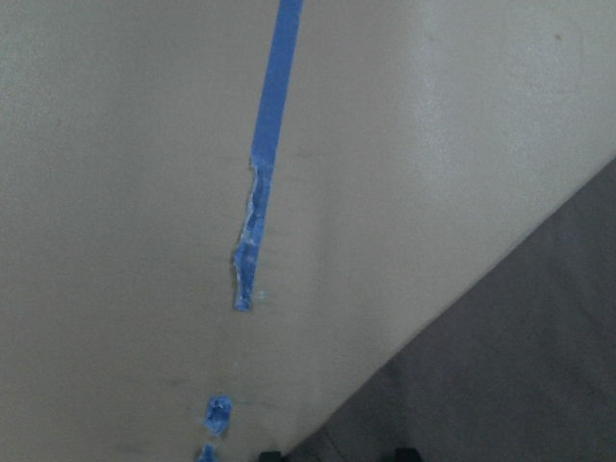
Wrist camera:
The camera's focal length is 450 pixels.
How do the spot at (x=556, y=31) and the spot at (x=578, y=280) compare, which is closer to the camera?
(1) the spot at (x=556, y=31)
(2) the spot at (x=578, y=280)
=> 2
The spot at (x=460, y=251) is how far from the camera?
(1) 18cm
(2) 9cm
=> 1
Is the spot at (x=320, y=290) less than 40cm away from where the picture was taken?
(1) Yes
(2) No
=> 1
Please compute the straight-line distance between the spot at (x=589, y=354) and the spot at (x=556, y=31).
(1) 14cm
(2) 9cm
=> 1
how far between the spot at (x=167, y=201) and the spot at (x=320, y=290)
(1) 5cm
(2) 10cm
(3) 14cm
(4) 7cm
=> 4
